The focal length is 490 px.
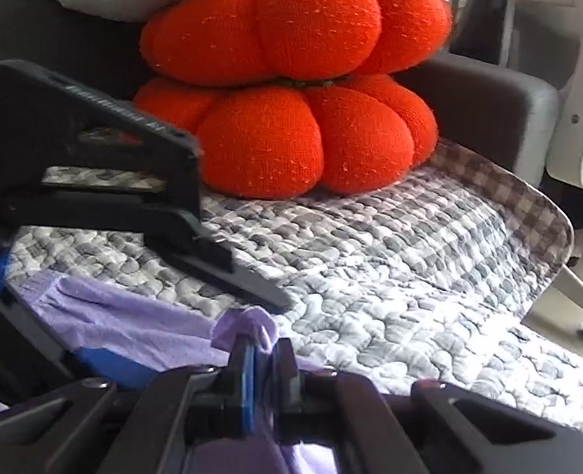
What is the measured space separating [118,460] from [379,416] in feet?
0.14

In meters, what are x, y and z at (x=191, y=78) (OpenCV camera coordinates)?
(-0.103, -0.165, 0.488)

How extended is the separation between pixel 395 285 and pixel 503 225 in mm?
279

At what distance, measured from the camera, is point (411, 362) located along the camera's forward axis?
265mm

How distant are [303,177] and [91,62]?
0.36 m

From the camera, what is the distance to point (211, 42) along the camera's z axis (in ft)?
1.46

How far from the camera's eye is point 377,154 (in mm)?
473

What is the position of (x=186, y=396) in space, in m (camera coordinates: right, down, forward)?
(-0.019, 0.029, 0.086)

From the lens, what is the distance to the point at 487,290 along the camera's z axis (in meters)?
0.47

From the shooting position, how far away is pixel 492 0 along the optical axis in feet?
2.39

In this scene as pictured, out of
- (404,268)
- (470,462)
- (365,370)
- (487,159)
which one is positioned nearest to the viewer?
(470,462)

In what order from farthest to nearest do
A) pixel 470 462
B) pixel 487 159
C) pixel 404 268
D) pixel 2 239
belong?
pixel 487 159
pixel 404 268
pixel 2 239
pixel 470 462

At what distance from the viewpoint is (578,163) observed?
0.67 meters

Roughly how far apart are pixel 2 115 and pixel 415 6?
17.13 inches

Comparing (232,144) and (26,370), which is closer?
(26,370)

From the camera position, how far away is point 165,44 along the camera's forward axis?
476 mm

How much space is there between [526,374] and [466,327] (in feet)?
0.17

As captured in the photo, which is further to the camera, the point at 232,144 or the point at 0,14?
the point at 0,14

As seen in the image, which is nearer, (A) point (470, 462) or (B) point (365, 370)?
(A) point (470, 462)

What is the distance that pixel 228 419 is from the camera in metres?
0.09

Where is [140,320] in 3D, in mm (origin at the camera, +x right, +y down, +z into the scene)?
(-89, 49, 278)

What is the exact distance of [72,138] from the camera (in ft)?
0.44

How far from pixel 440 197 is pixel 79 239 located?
38.8cm
